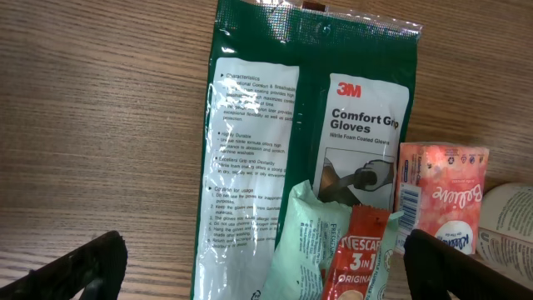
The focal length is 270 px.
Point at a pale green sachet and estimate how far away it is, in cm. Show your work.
Location: (301, 242)
Edge pixels: (281, 239), (333, 254)
Size in pixels = sqrt((333 - 281)^2 + (254 - 239)^2) = 54 px
Physical size ≈ 3.1 cm
Depth = focal length * physical size / size in pixels = 270 * 3.1 / 54 = 15.5 cm
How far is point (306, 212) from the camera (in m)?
0.144
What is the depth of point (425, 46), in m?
0.192
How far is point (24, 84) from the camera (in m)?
0.160
